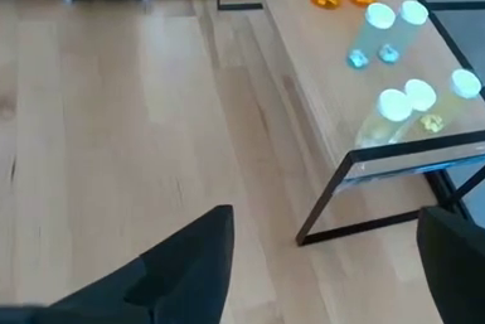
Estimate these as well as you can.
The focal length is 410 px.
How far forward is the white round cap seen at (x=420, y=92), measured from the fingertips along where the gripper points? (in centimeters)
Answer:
~22.9 centimeters.
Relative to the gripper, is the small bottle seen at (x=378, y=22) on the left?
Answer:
No.
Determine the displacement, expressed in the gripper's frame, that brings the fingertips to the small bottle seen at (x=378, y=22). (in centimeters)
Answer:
7.5 centimeters right / 4.4 centimeters up / 29.3 centimeters forward.
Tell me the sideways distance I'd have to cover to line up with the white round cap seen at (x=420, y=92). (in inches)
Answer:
3.9 inches right.
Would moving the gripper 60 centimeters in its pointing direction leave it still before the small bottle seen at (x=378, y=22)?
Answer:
No.
